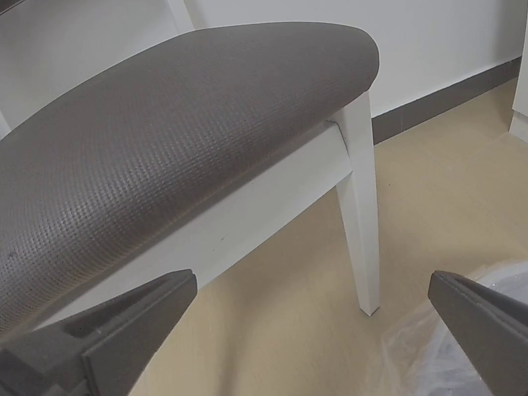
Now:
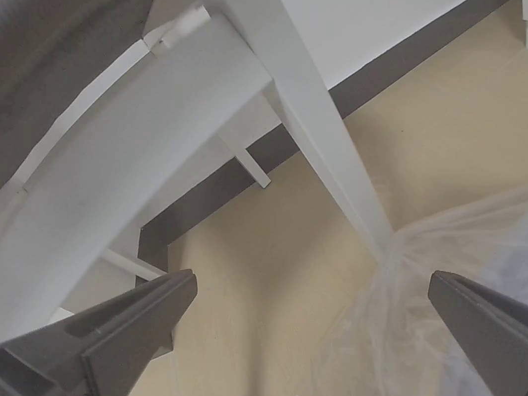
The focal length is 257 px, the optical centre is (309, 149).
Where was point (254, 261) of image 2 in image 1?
[239, 275]
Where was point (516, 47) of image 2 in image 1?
[501, 130]
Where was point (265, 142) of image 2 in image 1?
hidden
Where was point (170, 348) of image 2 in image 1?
hidden
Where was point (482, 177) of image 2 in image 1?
[450, 239]
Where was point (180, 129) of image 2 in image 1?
[297, 198]
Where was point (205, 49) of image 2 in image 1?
[325, 151]
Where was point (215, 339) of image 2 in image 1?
[191, 340]
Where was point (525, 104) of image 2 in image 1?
[497, 183]
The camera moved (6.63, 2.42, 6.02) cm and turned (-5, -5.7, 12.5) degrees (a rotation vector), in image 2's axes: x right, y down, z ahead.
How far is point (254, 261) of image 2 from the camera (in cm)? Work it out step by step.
In image 1: (239, 275)
Lens distortion: too large to triangulate
Estimated depth: about 47.3 cm
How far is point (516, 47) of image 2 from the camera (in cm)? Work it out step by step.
In image 1: (501, 130)
Lens distortion: too large to triangulate
Estimated depth: about 54.1 cm
